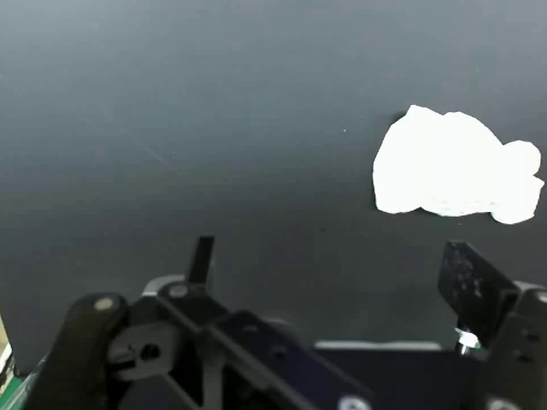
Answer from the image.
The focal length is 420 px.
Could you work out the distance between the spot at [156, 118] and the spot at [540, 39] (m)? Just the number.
0.50
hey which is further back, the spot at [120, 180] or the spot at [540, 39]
spot at [120, 180]
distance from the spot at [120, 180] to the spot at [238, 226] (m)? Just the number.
0.19
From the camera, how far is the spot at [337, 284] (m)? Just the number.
0.66
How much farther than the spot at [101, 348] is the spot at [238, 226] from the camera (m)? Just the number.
0.54
